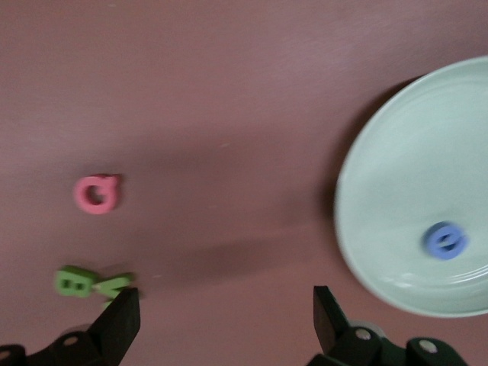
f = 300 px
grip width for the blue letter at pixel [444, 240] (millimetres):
31
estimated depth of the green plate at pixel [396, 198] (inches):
9
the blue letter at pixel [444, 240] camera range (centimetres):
24
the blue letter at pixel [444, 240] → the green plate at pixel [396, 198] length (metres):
0.05
